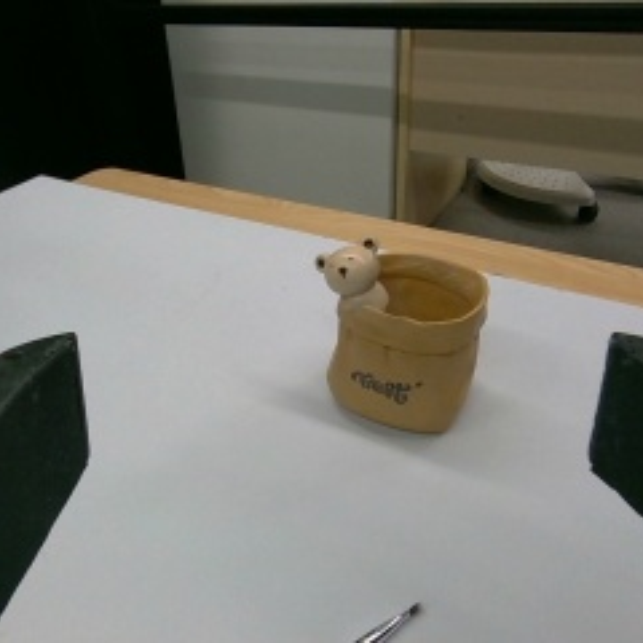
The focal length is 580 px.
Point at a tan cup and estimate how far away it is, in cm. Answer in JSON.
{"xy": [403, 363], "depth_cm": 29.3}
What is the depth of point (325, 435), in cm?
32.8
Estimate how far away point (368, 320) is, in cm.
29.1
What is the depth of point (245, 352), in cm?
39.5
